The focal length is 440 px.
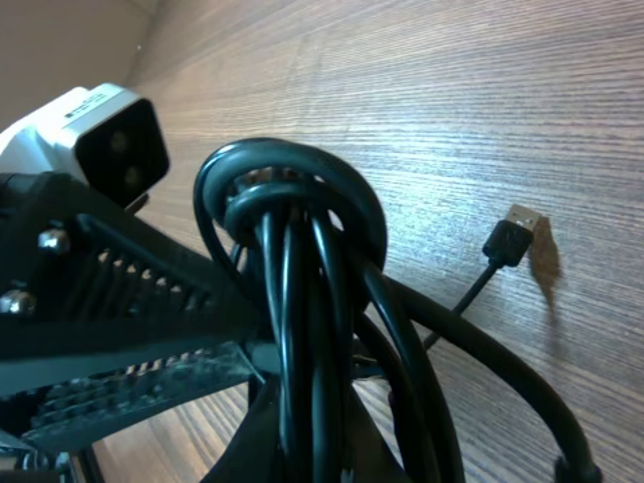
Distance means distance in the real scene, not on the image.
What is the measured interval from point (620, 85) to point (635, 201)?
5.1cm

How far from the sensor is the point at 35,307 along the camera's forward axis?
10.7 centimetres

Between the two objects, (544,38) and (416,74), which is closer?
(544,38)

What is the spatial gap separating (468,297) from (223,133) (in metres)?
0.324

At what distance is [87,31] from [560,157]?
34.23 inches

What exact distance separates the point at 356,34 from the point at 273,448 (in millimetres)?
318

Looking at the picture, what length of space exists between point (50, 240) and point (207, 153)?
35.4cm

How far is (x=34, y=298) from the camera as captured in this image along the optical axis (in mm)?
108

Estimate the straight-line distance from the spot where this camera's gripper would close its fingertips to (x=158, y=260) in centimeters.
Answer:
5.9

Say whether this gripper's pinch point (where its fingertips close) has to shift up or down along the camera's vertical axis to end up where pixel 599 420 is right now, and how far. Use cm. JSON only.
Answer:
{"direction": "down", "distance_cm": 2.6}

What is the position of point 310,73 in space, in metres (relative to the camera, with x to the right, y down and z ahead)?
(-0.009, -0.136, 0.350)

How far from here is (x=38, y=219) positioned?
11.6 centimetres

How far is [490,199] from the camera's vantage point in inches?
7.99

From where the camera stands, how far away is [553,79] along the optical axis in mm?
197

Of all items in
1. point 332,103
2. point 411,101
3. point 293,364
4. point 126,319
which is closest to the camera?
point 293,364

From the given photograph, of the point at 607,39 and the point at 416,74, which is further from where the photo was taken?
the point at 416,74

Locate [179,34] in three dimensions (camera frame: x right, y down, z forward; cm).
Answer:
(-22.3, -32.3, 66.9)

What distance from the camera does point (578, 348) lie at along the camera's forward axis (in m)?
0.160

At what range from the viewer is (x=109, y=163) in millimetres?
174

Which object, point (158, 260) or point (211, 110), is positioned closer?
point (158, 260)

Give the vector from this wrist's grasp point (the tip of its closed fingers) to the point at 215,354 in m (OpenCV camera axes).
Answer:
(-0.030, 0.000, 0.036)

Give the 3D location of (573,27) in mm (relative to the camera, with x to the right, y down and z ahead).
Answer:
(114, -97, 198)

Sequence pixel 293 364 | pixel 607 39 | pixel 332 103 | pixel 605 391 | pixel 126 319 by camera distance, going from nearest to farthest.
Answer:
1. pixel 293 364
2. pixel 126 319
3. pixel 605 391
4. pixel 607 39
5. pixel 332 103

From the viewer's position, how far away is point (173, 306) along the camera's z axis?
0.118 m

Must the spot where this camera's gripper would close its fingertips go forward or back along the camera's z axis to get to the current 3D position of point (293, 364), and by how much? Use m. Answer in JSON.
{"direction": "back", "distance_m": 0.023}

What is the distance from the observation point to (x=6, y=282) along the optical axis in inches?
4.16

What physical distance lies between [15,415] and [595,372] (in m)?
0.190
